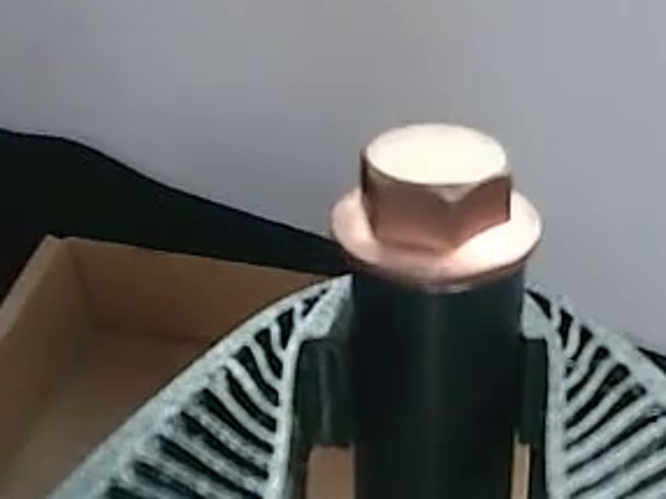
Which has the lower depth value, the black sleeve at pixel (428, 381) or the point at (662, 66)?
black sleeve at pixel (428, 381)
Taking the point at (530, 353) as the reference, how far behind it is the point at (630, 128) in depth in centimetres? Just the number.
20.4
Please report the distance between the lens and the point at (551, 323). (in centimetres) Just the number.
12.4
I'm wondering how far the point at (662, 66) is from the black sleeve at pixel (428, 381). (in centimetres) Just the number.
21.9
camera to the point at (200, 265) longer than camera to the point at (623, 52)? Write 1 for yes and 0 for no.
1
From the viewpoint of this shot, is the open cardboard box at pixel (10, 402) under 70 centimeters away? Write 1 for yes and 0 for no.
1
